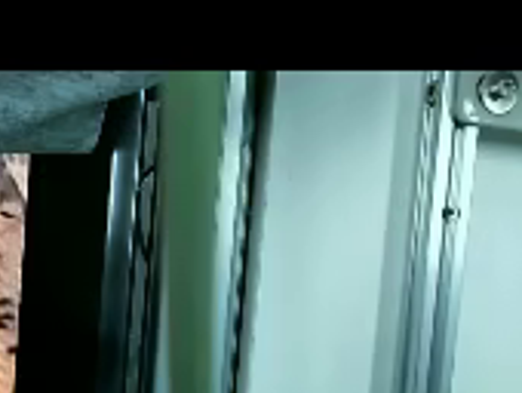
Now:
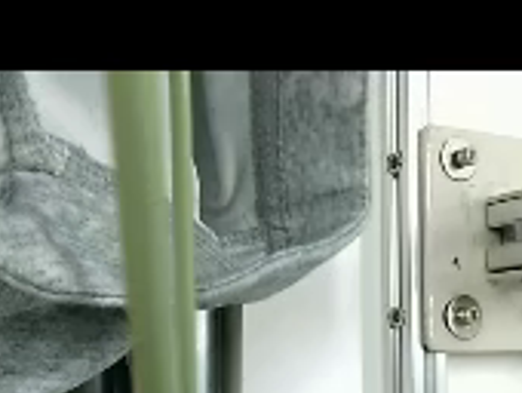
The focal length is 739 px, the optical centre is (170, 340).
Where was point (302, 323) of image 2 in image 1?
[336, 91]
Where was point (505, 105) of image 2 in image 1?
out of view
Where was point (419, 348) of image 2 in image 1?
[450, 123]
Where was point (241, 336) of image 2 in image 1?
[273, 95]
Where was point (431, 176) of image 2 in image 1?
out of view
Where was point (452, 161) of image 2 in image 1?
out of view
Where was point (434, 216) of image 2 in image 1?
out of view
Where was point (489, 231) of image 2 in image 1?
out of view
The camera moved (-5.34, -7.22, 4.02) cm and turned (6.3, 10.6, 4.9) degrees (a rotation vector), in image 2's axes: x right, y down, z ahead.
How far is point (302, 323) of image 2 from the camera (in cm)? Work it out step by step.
Same point in image 1: (336, 91)
Lens distortion: small
Without the rotation = (336, 91) rotated by (-6.3, -10.6, -4.9) degrees = (177, 176)
Disparity in y = 176 − 323 = -147 px
Pixels from centre = 176 − 340 = -164 px
Depth = (focal length × move down − pixels from centre × move ahead) ÷ disparity = (739 × (-7.22) − (-164) × 4.02) ÷ (-147) = (-5335.58 − (-659.28)) ÷ (-147) = -4676.3 ÷ (-147) = 31.8 cm
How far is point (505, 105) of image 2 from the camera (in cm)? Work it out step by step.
Same point in image 1: out of view, so can't triangulate
Depth ≈ 35.8 cm
